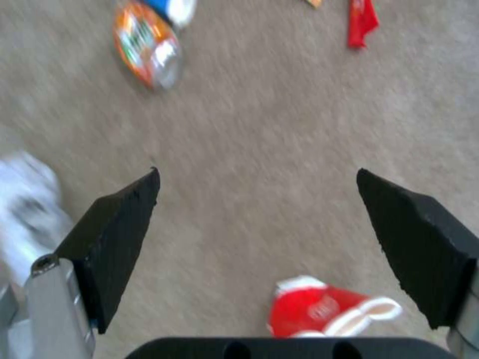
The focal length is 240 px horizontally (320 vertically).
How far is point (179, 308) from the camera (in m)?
0.345
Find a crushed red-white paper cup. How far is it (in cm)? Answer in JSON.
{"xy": [310, 308], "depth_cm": 33.9}
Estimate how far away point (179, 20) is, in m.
0.424
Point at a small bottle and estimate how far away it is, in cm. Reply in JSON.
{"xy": [147, 44], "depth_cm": 38.3}
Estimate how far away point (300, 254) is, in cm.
39.9
